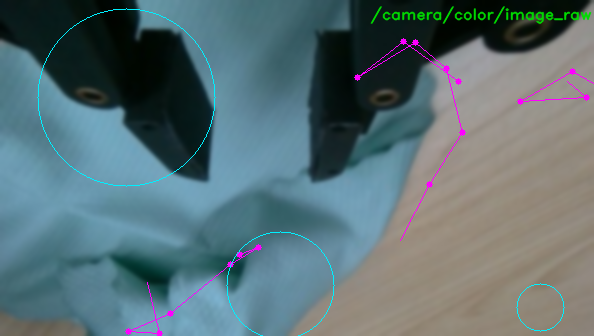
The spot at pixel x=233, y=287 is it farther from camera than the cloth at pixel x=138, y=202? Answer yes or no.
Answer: no
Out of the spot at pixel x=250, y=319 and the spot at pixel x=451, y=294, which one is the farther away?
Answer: The spot at pixel x=451, y=294 is the farther one.
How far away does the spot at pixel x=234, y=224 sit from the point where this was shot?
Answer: The spot at pixel x=234, y=224 sits about 16.5 centimetres away.
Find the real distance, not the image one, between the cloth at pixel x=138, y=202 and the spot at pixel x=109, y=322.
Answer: 8.0 centimetres
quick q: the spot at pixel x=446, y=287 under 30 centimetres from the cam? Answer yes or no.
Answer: yes
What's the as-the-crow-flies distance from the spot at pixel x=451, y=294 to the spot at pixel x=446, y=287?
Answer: Straight line: 0.5 centimetres.
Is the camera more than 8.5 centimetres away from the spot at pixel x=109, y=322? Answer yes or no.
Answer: yes
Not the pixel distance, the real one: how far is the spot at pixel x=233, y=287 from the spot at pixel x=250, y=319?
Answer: Roughly 1.5 centimetres.
